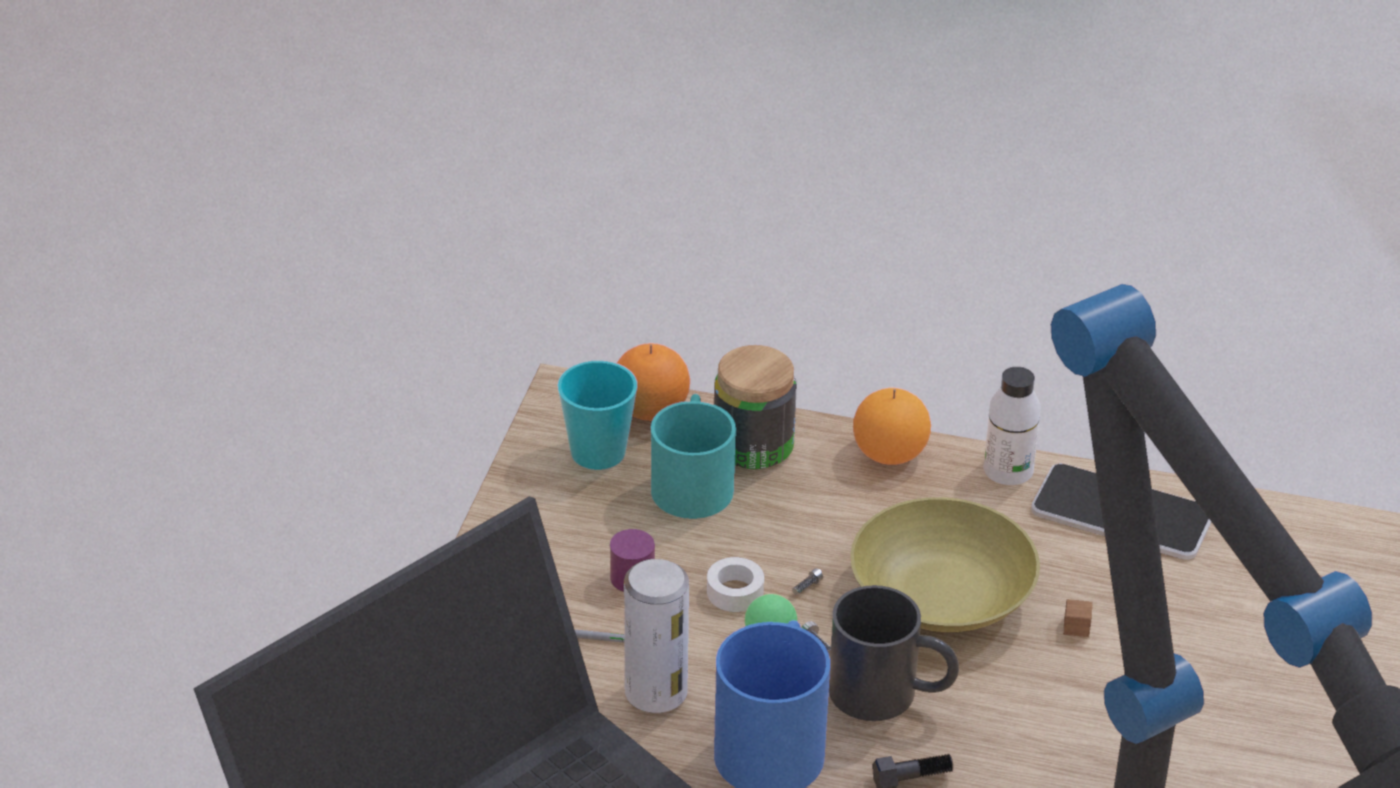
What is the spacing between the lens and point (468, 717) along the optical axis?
231.0cm

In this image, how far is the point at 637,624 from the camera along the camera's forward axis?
2346 mm

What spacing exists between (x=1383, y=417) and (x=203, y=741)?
66.57 inches

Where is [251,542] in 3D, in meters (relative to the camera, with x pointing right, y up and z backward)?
(-0.592, -0.196, -3.787)

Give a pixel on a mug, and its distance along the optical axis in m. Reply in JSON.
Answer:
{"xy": [692, 459], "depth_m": 2.555}

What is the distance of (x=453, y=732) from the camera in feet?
7.556

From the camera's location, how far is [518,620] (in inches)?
91.66

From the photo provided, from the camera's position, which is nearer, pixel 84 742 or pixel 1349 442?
pixel 84 742

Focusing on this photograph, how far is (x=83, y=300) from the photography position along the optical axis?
13.739 ft

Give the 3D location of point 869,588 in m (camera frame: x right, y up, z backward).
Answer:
(0.142, -0.163, -2.406)

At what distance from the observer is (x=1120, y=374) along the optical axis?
80.95 inches

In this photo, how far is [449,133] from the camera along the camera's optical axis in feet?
14.877

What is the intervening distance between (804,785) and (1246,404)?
72.85 inches

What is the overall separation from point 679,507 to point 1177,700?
0.585 m

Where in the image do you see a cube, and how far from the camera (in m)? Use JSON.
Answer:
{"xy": [1077, 618], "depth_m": 2.475}

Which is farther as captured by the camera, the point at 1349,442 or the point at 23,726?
the point at 1349,442

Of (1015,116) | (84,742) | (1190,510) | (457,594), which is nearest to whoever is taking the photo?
(457,594)

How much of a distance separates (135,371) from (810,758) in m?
1.975

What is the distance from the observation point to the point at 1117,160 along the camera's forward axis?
14.764 ft
